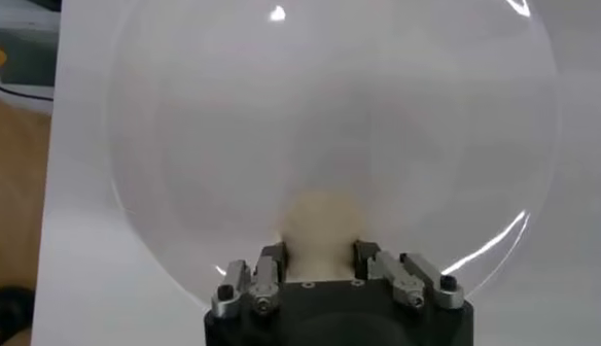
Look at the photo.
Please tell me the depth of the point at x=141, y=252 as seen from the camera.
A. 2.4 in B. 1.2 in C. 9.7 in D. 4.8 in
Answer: C
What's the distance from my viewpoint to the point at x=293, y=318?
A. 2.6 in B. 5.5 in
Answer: B
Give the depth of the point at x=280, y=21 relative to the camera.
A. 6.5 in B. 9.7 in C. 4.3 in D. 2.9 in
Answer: B
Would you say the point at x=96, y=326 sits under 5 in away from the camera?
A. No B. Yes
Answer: A
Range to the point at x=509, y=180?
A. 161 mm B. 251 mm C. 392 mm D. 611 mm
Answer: B
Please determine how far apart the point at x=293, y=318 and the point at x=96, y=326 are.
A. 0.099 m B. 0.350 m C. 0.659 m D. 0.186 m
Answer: D
